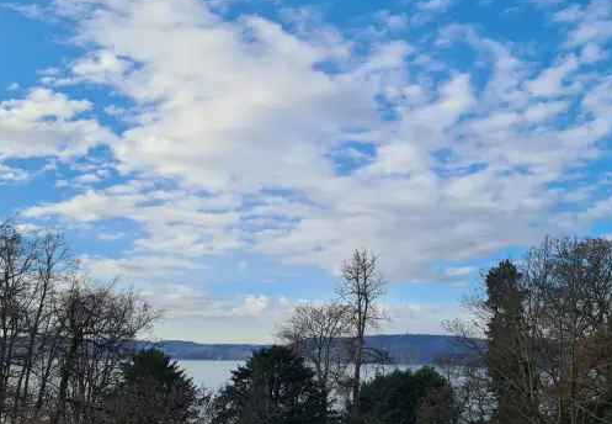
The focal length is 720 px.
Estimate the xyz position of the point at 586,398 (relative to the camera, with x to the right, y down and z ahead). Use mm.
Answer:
(9327, 6199, 23539)

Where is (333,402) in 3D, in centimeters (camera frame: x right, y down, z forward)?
(145, 1007, 3810)

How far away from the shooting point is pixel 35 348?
28.4 metres

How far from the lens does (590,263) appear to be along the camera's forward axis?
2791 centimetres

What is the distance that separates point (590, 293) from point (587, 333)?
2.13 metres

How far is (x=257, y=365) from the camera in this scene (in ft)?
116

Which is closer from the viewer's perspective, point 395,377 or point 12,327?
point 12,327

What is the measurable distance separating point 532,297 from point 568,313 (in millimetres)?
1422

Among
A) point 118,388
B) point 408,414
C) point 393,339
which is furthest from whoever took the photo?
point 393,339

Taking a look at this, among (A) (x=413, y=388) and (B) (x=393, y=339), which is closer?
(A) (x=413, y=388)

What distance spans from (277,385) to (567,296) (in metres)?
15.9

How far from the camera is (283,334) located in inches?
1941

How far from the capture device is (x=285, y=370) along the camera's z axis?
35.6 m

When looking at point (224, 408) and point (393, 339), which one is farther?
point (393, 339)

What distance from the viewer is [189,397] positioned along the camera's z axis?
27.3 meters

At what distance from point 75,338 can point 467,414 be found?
16.2 metres

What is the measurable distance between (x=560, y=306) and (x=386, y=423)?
645 inches

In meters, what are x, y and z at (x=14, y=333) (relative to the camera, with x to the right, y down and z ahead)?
(-10.55, 4.39, 26.55)

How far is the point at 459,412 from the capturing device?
3053cm

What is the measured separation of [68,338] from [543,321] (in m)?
17.2

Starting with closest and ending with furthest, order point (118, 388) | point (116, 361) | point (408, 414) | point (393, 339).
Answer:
point (118, 388) < point (116, 361) < point (408, 414) < point (393, 339)

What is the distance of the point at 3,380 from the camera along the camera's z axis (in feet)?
71.6

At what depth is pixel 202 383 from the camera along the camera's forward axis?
108ft
